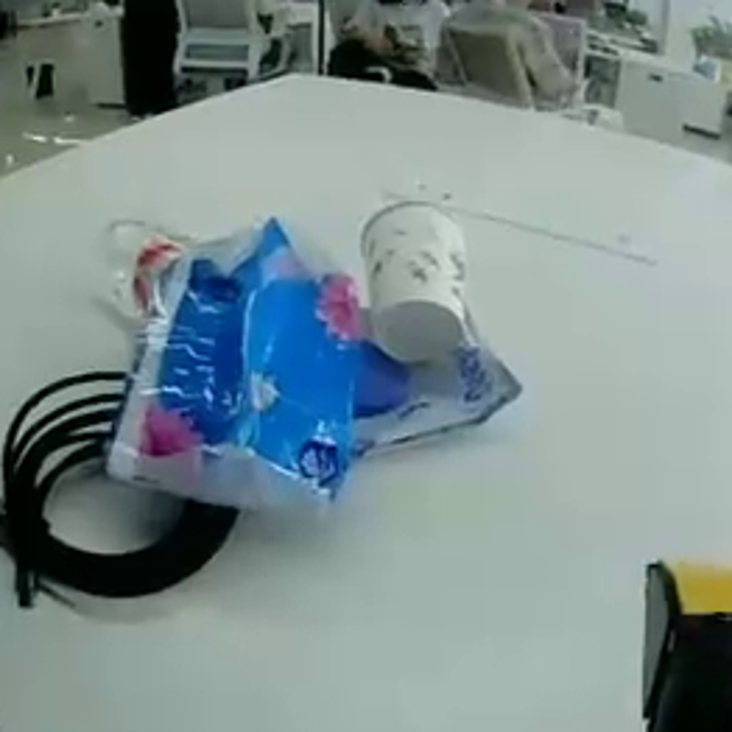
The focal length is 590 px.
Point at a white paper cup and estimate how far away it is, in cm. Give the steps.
Position in the image: (417, 261)
Edge pixels: (412, 204), (418, 360)
Apparent size = √((418 − 412)² + (360 − 204)²) = 156 px
Physical size ≈ 9.8 cm
Distance from the camera = focal length × physical size / apparent size = 590 × 9.8 / 156 = 37.1 cm
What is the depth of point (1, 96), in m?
4.380
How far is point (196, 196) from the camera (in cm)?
59.8
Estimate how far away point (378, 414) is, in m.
0.317
